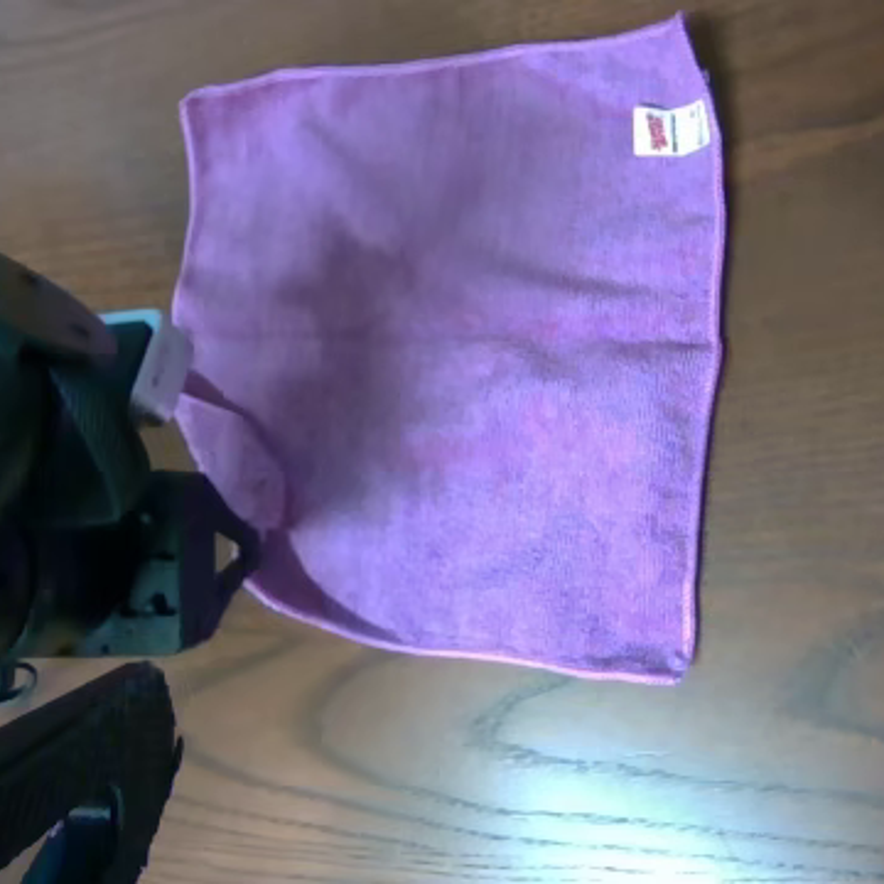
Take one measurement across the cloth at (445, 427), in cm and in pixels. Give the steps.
Physical span ~ 29.1 cm
Edge pixels: (441, 655), (453, 60)
Span in the image = sqrt((453 - 441)**2 + (655 - 60)**2) = 595 px
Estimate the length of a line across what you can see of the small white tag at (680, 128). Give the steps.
Physical span ~ 3.3 cm
Edge pixels: (634, 128), (708, 128)
Span in the image = 708 - 634 = 74 px
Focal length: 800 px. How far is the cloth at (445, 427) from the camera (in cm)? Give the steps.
Distance = focal length * physical span / span in the image = 800 * 29.1 / 595 = 39.1 cm
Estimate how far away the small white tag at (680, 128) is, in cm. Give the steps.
Distance = focal length * physical span / span in the image = 800 * 3.3 / 74 = 35.7 cm
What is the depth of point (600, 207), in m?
0.360
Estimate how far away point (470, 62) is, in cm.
39.6
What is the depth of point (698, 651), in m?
0.321
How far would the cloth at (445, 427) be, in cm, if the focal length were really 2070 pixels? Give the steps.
Distance = focal length * physical span / span in the image = 2070 * 29.1 / 595 = 101.2 cm
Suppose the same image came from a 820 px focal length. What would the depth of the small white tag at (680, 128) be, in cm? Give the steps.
Distance = focal length * physical span / span in the image = 820 * 3.3 / 74 = 36.6 cm
